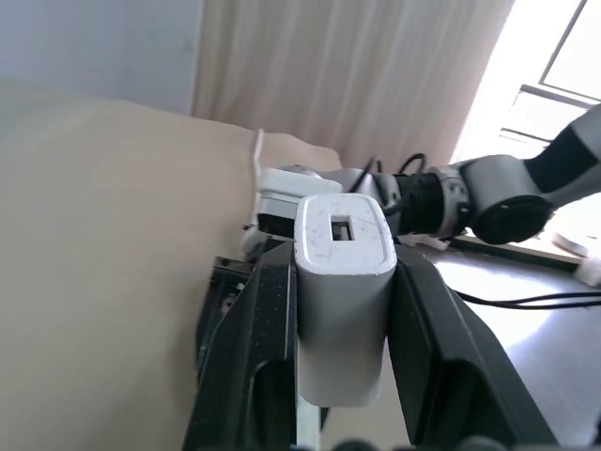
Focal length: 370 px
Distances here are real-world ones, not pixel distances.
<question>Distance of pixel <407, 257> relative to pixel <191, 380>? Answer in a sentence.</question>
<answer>Measured in 3D, the distance from pixel <191, 380> to pixel <407, 257> is 7.2 inches.</answer>
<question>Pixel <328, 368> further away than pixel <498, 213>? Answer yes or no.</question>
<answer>no</answer>
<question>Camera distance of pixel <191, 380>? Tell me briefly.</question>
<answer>The range from the camera to pixel <191, 380> is 8.6 inches.</answer>
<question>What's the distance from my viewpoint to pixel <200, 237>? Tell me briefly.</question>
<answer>Pixel <200, 237> lies at roughly 13.6 inches from the camera.</answer>
